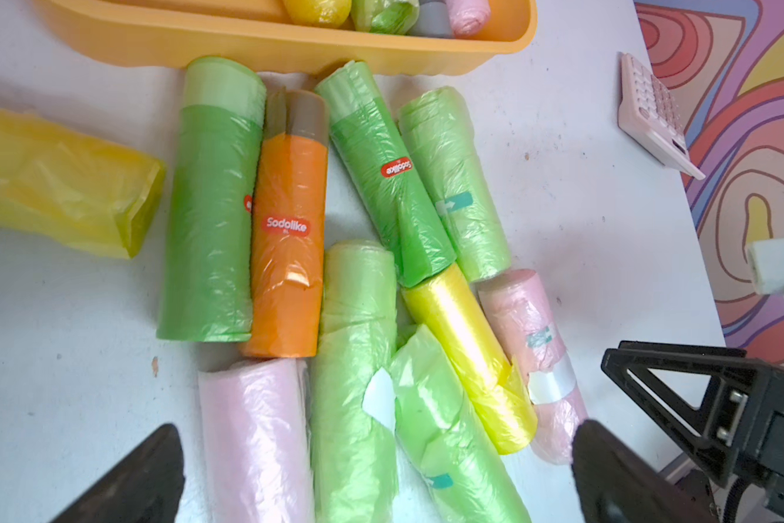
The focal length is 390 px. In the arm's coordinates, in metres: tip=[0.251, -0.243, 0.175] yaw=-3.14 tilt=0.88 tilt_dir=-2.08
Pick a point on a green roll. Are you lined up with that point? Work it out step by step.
Green roll: pixel (204, 299)
Where the gripper would land if lowered vertically: (251, 392)
Offset right in the picture ≈ -0.025 m
Offset up in the picture ≈ 0.041 m
Picture right, in the arm's axes = (cos(yaw), sin(yaw)) = (cos(-3.14), sin(-3.14)) = (-1.000, -0.002)
Picture up, in the arm's axes = (-sin(yaw), cos(yaw)) = (0.002, -1.000)
Move = offset right × picture right + offset up × picture up = -0.025 × (-1.000, -0.002) + 0.041 × (0.002, -1.000) = (0.025, -0.041) m
Goal = tip + move = (0.251, -0.243) + (0.025, -0.041) = (0.276, -0.284) m
Length of the move = √(0.025² + (-0.041)²) = 0.048 m
Lined up (within 0.02 m)? 0.048 ≥ 0.02, so no
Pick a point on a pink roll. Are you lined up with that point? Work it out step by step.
Pink roll: pixel (251, 398)
Where the gripper would land if lowered vertically: (251, 392)
Offset right in the picture ≈ 0.000 m
Offset up in the picture ≈ -0.003 m
Picture right, in the arm's axes = (cos(yaw), sin(yaw)) = (cos(-3.14), sin(-3.14)) = (-1.000, -0.002)
Picture up, in the arm's axes = (-sin(yaw), cos(yaw)) = (0.002, -1.000)
Move = offset right × picture right + offset up × picture up = 0.000 × (-1.000, -0.002) + (-0.003) × (0.002, -1.000) = (0.000, 0.003) m
Goal = tip + move = (0.251, -0.243) + (0.000, 0.003) = (0.251, -0.240) m
Length of the move = √(0.000² + 0.003²) = 0.003 m
Lined up (within 0.02 m)? 0.003 < 0.02, so yes
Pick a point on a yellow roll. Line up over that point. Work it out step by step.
Yellow roll: pixel (443, 305)
Where the gripper would land if lowered vertically: (251, 392)
Offset right in the picture ≈ 0.125 m
Offset up in the picture ≈ 0.044 m
Picture right, in the arm's axes = (cos(yaw), sin(yaw)) = (cos(-3.14), sin(-3.14)) = (-1.000, -0.002)
Picture up, in the arm's axes = (-sin(yaw), cos(yaw)) = (0.002, -1.000)
Move = offset right × picture right + offset up × picture up = 0.125 × (-1.000, -0.002) + 0.044 × (0.002, -1.000) = (-0.125, -0.044) m
Goal = tip + move = (0.251, -0.243) + (-0.125, -0.044) = (0.126, -0.287) m
Length of the move = √((-0.125)² + (-0.044)²) = 0.133 m
Lined up to begin with (within 0.02 m)? 0.133 ≥ 0.02, so no
